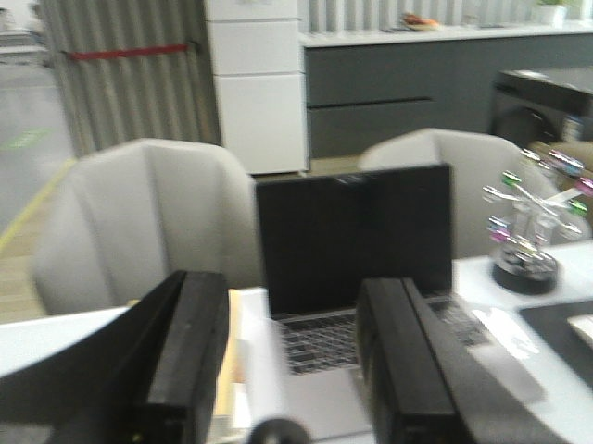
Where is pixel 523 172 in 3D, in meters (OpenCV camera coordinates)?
(0.470, -0.061, 0.954)

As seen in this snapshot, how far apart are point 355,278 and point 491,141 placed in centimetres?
51.6

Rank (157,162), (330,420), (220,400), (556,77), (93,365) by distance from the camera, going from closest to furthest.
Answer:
(93,365) → (220,400) → (330,420) → (157,162) → (556,77)

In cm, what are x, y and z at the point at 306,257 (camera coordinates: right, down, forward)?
(1.3, 8.2, 66.2)

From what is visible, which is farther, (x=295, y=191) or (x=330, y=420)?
(x=295, y=191)

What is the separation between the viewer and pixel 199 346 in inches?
3.45

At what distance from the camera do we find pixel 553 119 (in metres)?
1.888

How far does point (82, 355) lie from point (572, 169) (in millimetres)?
779

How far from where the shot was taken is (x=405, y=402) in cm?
7.4

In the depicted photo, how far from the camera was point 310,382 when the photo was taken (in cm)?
55.9

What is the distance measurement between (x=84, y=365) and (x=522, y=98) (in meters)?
2.319

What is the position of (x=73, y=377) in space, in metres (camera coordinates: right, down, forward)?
(-0.034, 0.027, 0.070)

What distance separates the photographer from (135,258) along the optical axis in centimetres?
96.9

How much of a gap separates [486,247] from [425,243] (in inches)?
13.75

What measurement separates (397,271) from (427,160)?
0.381 m

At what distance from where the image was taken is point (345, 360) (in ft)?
1.940

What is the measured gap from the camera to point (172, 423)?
76mm

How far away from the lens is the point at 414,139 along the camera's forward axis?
1.015 metres

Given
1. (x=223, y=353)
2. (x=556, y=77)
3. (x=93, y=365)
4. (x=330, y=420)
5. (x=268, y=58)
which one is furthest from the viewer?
(x=268, y=58)

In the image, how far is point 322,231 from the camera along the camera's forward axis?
0.656 m

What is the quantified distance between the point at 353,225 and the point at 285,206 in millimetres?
105

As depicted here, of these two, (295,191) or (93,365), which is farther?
(295,191)

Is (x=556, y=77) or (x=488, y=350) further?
(x=556, y=77)
